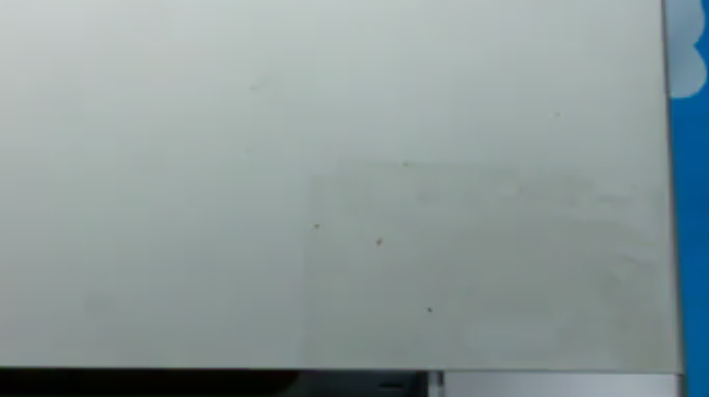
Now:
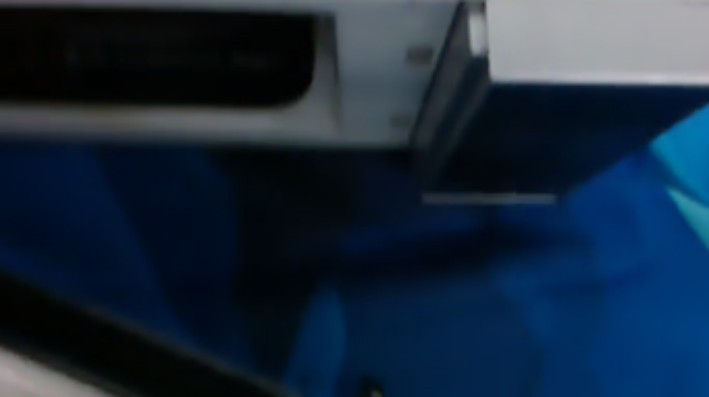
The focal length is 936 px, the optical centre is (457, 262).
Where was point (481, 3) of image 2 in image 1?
[439, 373]
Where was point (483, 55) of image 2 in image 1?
out of view
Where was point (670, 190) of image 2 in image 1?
out of view
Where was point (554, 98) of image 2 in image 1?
out of view
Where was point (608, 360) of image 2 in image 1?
out of view
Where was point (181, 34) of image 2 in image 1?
hidden
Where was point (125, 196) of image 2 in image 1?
out of view
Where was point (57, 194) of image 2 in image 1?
out of view
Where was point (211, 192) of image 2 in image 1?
out of view
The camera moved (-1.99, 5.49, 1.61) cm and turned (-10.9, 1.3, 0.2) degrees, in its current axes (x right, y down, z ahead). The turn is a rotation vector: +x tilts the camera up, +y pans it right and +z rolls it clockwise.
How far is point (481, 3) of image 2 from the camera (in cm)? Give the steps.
Match in image 1: (439, 373)
Lens distortion: small
Corrected for the turn = (439, 373) rotated by (10.9, -1.3, -0.2) degrees = (418, 194)
Disparity in y = 194 − 3 = 191 px
Pixels from centre = 194 − 262 = -68 px
Depth = (focal length × move down − pixels from centre × move ahead) / disparity = (936 × 5.49 − (-68) × 1.61) / 191 = (5138.64 − (-109.48)) / 191 = 5248.12 / 191 = 27.5 cm
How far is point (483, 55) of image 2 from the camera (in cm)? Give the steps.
Match in image 1: out of view, so can't triangulate
Depth ≈ 27.8 cm
